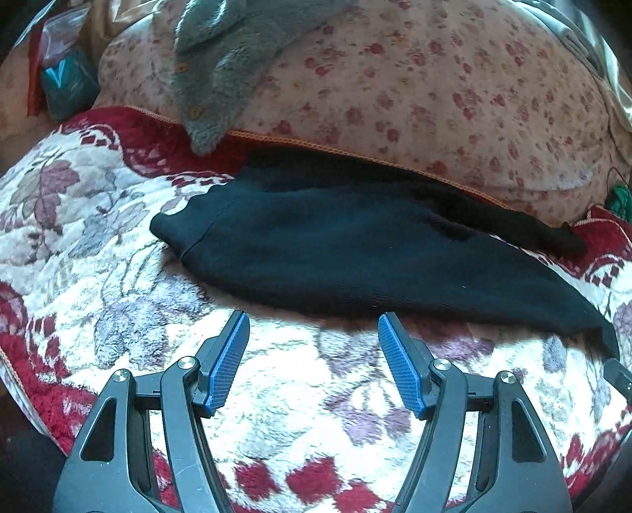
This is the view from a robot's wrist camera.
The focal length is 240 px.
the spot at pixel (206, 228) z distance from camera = 18cm
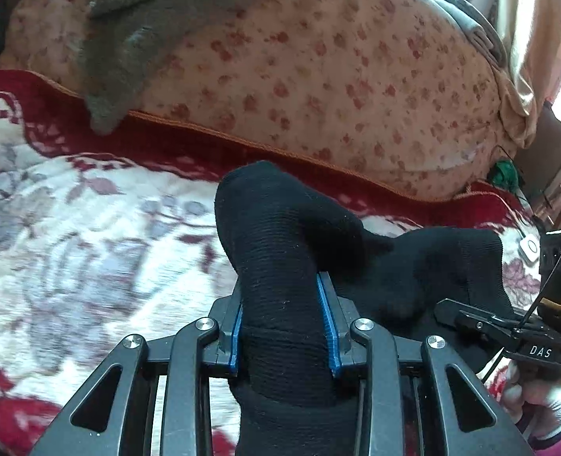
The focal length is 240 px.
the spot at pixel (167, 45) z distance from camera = 28cm
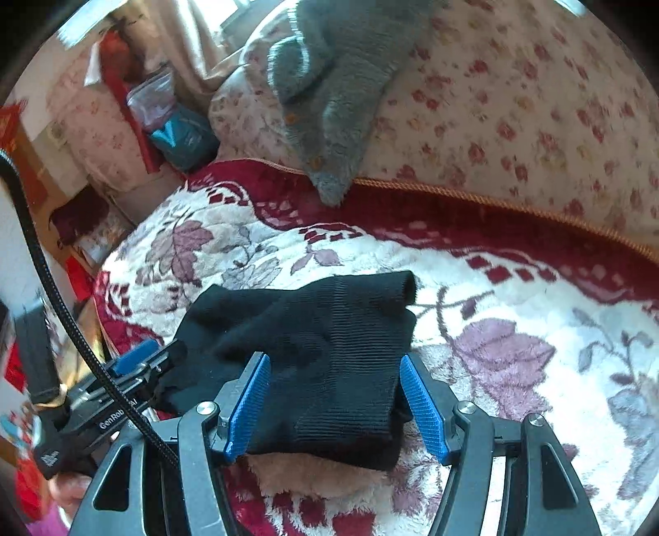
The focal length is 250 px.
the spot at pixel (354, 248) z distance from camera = 34cm
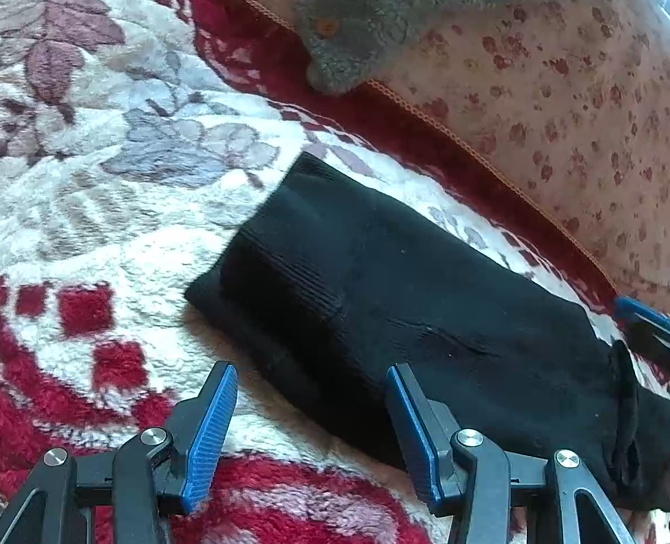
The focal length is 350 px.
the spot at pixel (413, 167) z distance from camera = 35cm
